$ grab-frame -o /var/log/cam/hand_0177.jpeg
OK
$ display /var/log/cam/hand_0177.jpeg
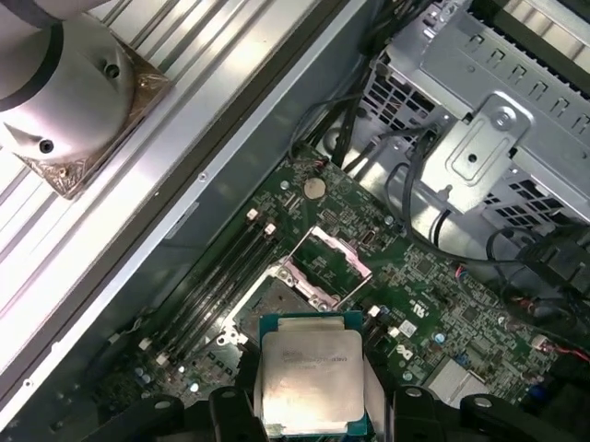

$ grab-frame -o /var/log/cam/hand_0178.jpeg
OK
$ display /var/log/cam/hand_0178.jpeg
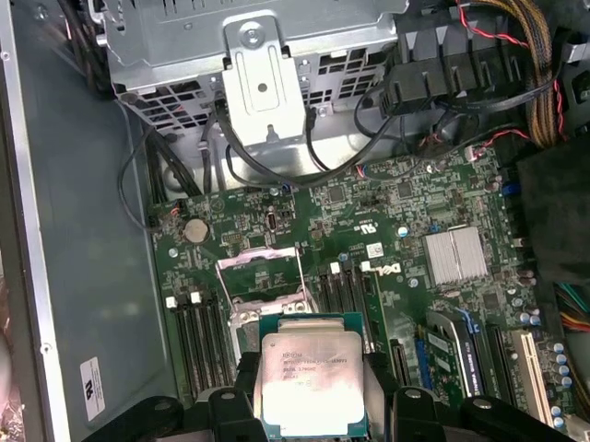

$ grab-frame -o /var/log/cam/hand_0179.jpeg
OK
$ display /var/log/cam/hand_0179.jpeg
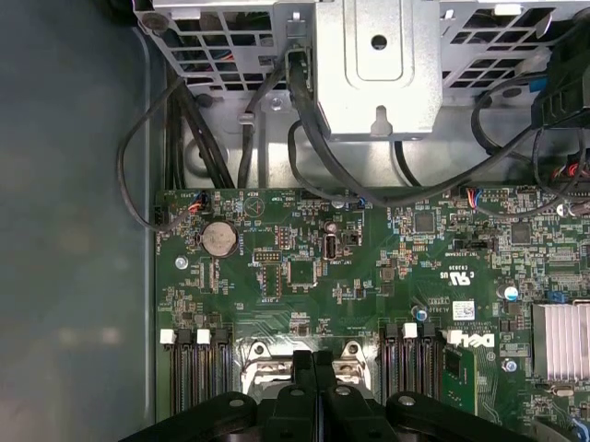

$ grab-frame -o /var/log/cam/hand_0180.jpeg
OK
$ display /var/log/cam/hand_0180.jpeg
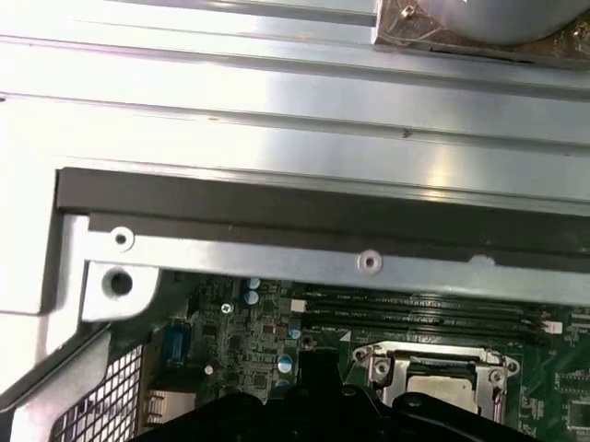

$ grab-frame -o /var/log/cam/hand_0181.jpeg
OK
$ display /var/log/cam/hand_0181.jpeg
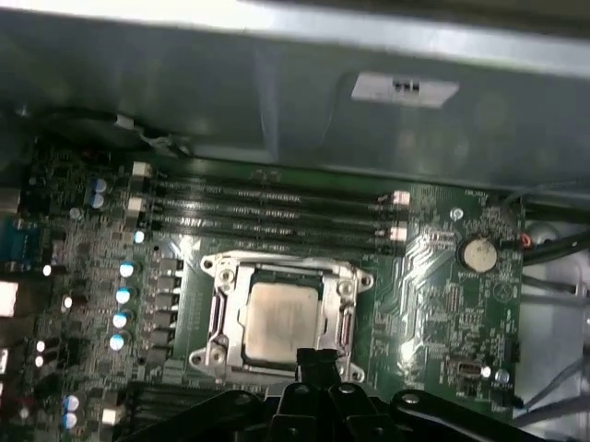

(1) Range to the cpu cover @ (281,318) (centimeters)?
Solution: 20.7
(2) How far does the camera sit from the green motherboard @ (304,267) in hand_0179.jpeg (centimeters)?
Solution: 21.9
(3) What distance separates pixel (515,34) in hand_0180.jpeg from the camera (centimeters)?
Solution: 23.8
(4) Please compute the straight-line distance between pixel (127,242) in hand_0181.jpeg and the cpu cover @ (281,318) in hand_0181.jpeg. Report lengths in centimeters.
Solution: 10.0
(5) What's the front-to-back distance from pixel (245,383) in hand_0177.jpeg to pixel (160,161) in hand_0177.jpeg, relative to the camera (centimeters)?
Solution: 24.3
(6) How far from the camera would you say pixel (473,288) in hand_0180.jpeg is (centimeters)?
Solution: 7.4
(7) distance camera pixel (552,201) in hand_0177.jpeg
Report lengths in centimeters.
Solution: 26.4
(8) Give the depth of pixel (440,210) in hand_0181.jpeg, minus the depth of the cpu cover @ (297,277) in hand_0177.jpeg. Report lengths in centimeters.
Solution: -10.2
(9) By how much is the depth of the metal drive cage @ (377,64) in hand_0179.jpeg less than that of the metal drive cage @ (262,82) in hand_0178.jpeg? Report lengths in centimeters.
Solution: 9.7
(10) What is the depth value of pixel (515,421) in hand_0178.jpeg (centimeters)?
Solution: 9.8
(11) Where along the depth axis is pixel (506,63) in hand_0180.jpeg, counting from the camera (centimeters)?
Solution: 25.6
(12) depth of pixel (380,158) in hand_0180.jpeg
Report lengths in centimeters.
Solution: 25.3
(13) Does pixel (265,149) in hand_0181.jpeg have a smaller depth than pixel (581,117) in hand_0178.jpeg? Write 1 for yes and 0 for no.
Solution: 1
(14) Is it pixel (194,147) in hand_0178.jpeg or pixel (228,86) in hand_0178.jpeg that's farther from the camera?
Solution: pixel (194,147) in hand_0178.jpeg
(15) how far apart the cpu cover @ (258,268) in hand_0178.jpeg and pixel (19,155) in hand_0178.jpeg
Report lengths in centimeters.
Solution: 18.6
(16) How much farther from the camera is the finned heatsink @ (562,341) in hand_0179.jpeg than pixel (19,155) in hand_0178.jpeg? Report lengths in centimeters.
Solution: 3.9
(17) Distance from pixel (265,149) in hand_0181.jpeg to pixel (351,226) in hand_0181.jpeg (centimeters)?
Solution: 6.8
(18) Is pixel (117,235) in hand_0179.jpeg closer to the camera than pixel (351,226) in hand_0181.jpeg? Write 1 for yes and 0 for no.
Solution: 1
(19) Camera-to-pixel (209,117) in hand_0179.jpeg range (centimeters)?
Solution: 24.0
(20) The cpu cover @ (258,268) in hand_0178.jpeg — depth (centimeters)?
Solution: 30.9
